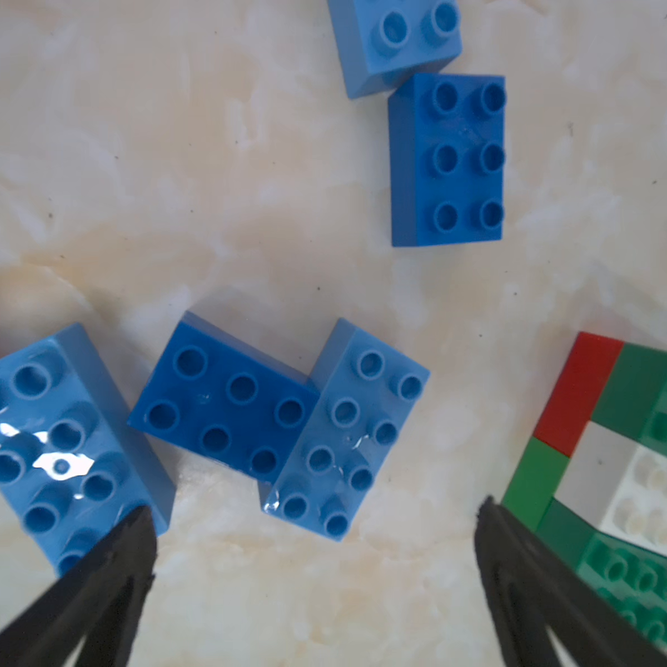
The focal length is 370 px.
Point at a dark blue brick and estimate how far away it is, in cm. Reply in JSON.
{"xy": [447, 109], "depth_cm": 11.7}
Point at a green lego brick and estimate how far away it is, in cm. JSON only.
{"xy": [543, 464], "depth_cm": 15.8}
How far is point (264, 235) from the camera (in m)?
0.127
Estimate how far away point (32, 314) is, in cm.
11.4
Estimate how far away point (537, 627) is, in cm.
8.0
